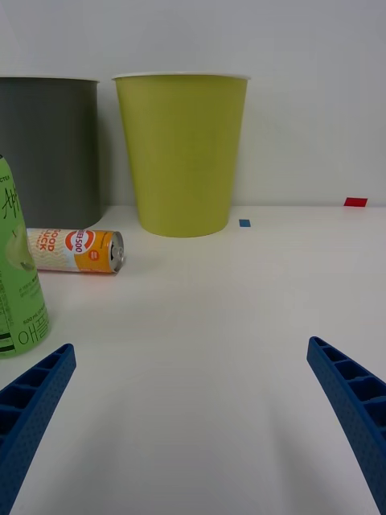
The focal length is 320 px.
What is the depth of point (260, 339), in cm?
29.4
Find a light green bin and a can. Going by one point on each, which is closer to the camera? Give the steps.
Light green bin: at (182, 147), depth ≈ 43.8 cm
Can: at (47, 249), depth ≈ 38.1 cm
Comparison: 38.1 < 43.8
Answer: can
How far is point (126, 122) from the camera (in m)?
0.453
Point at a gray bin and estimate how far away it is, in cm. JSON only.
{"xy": [50, 140], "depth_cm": 45.4}
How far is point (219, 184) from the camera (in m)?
0.493
